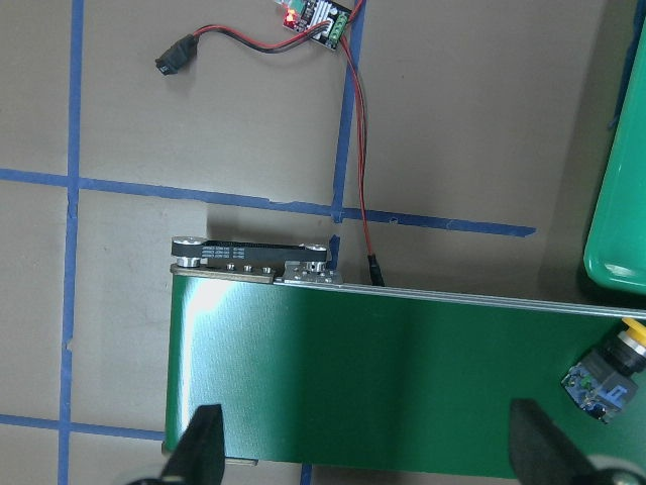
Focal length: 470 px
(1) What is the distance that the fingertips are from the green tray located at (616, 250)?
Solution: about 37.6 centimetres
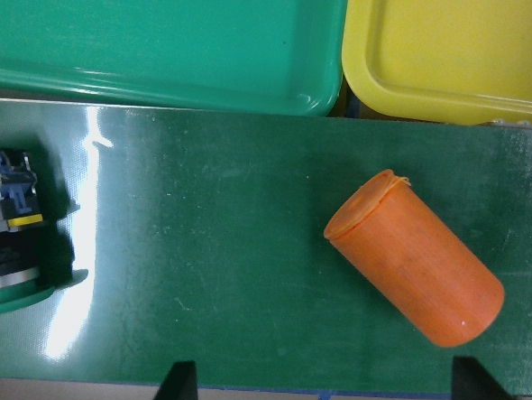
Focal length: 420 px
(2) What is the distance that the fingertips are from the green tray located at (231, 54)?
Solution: about 20.7 centimetres
